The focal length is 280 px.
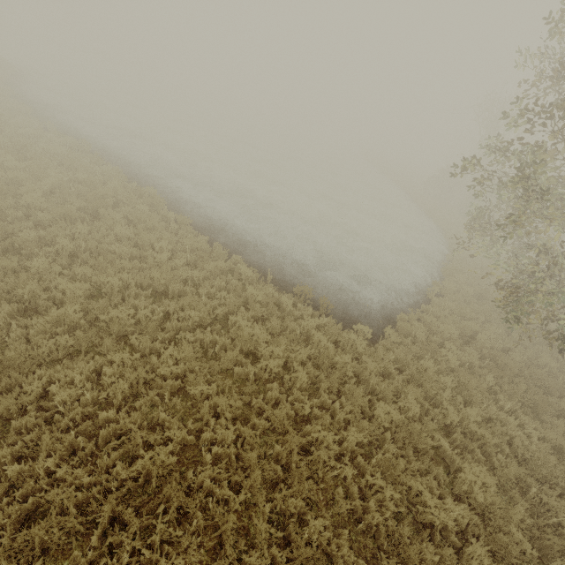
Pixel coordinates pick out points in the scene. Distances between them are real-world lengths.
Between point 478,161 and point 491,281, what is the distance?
9262 millimetres

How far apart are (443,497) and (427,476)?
402mm

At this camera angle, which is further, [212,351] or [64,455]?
[212,351]

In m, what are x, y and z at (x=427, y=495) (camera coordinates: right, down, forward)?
(2.49, 3.66, 4.84)

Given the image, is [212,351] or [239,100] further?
[239,100]

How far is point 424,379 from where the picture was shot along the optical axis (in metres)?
7.30

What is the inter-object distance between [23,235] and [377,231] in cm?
1739

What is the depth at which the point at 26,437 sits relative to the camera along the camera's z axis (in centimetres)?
419

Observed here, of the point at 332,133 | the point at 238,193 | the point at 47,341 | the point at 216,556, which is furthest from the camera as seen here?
the point at 332,133

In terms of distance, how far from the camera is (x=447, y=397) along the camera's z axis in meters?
7.05

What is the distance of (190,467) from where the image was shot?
15.3ft

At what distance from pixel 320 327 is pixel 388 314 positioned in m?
3.24

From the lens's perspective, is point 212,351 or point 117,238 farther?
point 117,238

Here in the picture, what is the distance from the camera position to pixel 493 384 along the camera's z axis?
318 inches

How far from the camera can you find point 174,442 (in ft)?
15.1

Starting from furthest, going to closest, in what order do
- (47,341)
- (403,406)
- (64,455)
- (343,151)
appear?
(343,151) → (403,406) → (47,341) → (64,455)

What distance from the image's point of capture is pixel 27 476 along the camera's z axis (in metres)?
3.88

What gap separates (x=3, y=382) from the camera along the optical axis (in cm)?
456

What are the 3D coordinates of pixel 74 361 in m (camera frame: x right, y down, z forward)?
(-3.99, 1.52, 5.42)

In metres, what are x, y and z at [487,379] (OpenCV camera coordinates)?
(5.86, 2.76, 8.07)
